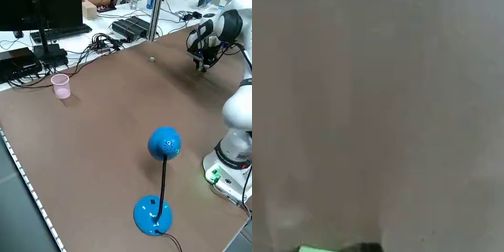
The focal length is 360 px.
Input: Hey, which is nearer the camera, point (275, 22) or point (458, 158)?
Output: Point (275, 22)
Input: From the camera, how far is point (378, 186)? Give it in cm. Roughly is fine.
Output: Roughly 14 centimetres
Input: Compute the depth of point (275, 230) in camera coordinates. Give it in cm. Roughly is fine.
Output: Roughly 15 centimetres
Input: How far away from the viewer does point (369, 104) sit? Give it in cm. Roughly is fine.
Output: Roughly 13 centimetres
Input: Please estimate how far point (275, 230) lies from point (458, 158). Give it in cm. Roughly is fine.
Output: Roughly 8 centimetres
